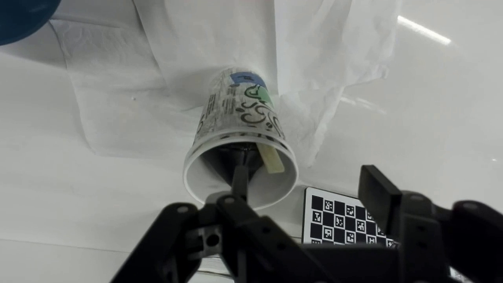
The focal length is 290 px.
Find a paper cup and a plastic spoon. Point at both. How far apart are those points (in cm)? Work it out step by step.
Paper cup: at (236, 113), depth ≈ 22.0 cm
Plastic spoon: at (270, 158), depth ≈ 19.2 cm
Difference in the image plane ≈ 4.1 cm
Depth difference = 22.0 − 19.2 = 2.8 cm
Total distance = √(difference in the image plane² + depth difference²) = √(4.1² + 2.8²) = 5.0 cm
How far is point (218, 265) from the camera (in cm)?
43.7
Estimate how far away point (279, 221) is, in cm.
51.0
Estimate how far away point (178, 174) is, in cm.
40.2
